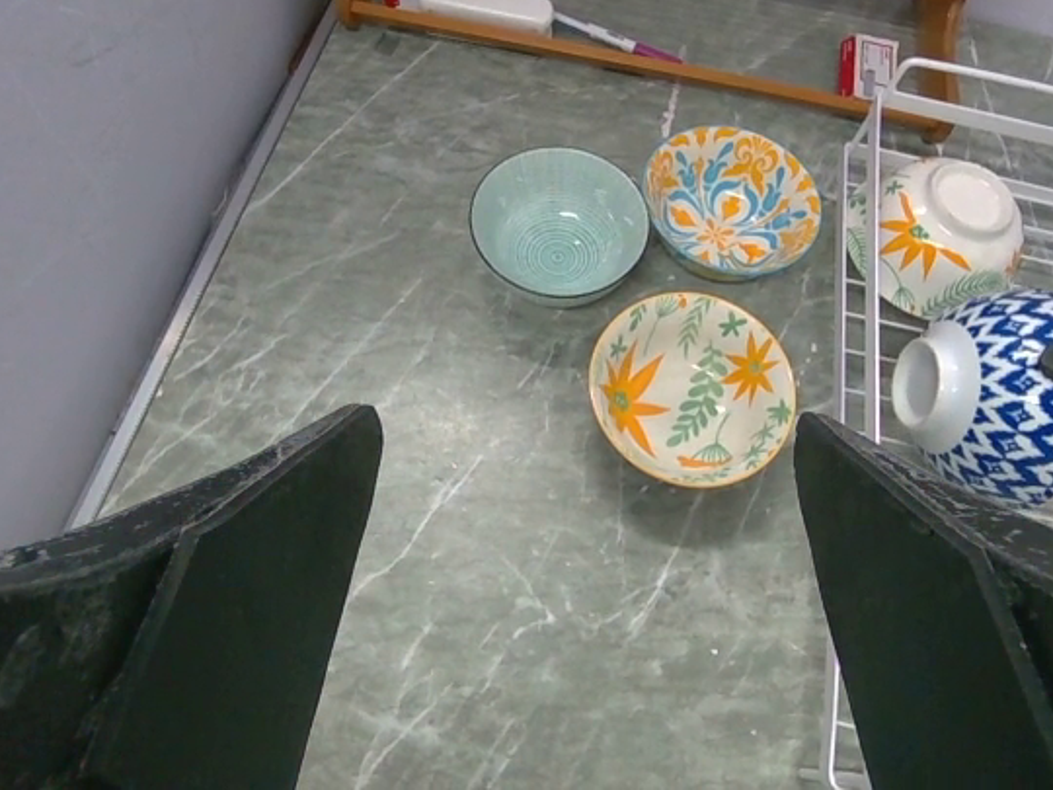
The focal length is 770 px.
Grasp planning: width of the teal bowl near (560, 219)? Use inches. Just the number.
4.3

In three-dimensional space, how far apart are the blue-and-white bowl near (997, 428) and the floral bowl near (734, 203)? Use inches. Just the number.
10.0

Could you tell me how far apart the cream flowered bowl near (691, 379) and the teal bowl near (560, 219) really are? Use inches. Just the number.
5.3

